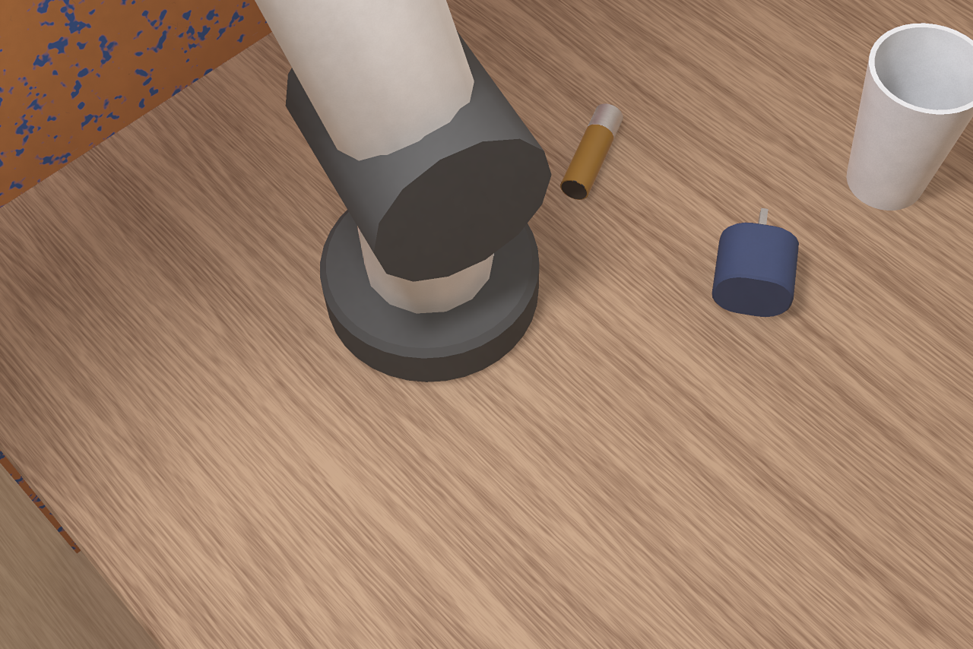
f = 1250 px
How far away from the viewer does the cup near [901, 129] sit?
About 27.0 in.
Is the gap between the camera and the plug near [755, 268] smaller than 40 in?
Yes.
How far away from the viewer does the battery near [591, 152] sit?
About 30.0 in.
